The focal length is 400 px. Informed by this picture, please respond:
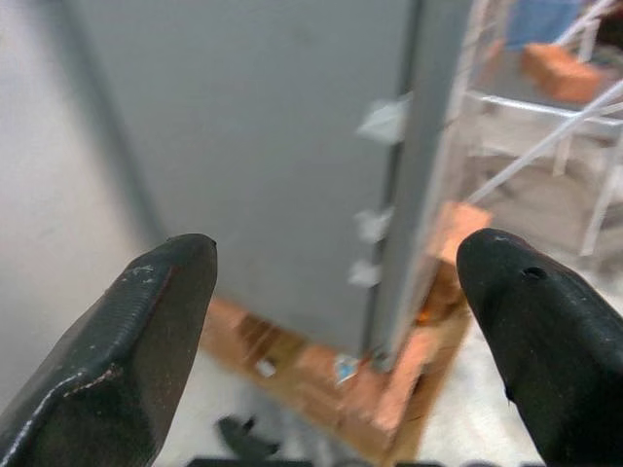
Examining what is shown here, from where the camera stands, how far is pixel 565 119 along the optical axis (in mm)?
907

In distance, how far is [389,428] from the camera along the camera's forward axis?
681mm

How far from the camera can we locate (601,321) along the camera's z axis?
0.062 m

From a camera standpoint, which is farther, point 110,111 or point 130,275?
point 110,111

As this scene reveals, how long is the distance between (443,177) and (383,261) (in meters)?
0.126

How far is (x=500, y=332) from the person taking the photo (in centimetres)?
8.2

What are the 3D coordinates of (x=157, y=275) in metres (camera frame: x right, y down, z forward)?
(-0.028, 0.007, 0.070)

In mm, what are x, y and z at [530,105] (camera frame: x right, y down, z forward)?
(501, -298, 920)

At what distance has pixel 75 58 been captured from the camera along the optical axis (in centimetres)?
51.8

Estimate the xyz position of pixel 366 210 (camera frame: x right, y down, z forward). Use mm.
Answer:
(56, -25, 428)

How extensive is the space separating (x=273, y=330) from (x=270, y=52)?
605 millimetres

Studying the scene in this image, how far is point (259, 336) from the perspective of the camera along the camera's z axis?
810 millimetres

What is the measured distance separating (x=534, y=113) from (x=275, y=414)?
885 mm

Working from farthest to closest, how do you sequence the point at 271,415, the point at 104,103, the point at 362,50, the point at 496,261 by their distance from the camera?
the point at 271,415 > the point at 104,103 > the point at 362,50 > the point at 496,261

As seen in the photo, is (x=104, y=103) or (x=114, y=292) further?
(x=104, y=103)

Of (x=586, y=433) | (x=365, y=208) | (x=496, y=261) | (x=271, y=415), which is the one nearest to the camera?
(x=586, y=433)

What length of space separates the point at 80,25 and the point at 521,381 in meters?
0.574

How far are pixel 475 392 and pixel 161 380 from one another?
0.932m

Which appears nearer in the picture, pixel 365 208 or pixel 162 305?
pixel 162 305

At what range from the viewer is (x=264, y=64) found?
14.74 inches

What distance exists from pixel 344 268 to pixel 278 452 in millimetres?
475

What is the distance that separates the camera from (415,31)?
290mm

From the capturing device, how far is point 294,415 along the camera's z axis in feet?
2.674
